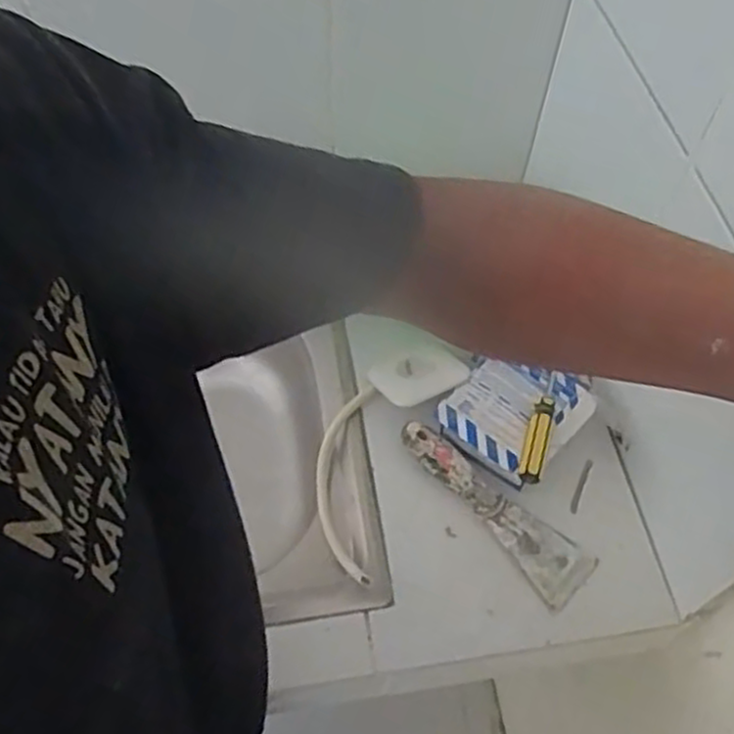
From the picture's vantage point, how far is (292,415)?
0.854 m

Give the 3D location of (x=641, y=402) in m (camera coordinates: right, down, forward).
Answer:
(0.255, 0.033, 0.711)

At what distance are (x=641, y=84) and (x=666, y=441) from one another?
0.316 metres

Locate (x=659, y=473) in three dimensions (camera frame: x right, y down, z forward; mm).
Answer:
(269, 98, 705)

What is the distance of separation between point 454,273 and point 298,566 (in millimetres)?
385

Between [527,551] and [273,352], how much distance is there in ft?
1.201

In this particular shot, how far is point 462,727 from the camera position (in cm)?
140.6

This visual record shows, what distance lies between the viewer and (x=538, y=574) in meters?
0.658

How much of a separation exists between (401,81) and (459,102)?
0.061 m

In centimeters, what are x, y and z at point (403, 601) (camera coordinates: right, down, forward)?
(3.1, 19.7, 64.6)

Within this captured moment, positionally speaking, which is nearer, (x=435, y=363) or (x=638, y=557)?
(x=638, y=557)

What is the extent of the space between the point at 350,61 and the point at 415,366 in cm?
30.8

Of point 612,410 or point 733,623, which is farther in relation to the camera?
point 612,410

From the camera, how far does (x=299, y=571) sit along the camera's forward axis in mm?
667

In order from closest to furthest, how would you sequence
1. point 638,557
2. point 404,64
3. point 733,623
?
point 733,623 → point 638,557 → point 404,64

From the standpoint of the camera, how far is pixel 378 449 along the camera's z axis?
719 mm

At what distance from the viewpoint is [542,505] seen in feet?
2.279

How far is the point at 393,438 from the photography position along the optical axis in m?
0.721

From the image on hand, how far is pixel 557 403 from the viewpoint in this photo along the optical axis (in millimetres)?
712

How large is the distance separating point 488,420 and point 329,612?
21.9 cm

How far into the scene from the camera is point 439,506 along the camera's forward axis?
2.257 feet

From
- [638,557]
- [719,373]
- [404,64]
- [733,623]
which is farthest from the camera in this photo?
[404,64]

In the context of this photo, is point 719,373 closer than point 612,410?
Yes
